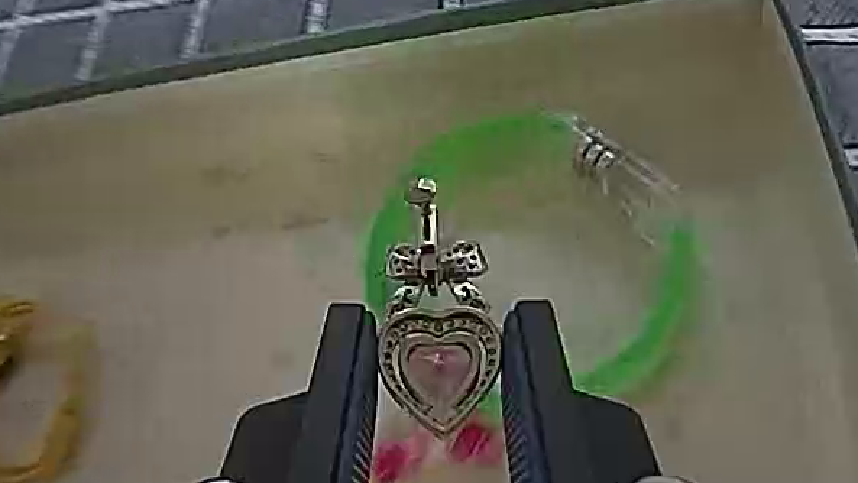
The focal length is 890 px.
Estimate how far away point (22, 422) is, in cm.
20.9
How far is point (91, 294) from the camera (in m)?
0.229
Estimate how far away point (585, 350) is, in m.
0.190
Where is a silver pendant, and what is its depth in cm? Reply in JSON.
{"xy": [436, 359], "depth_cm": 12.4}
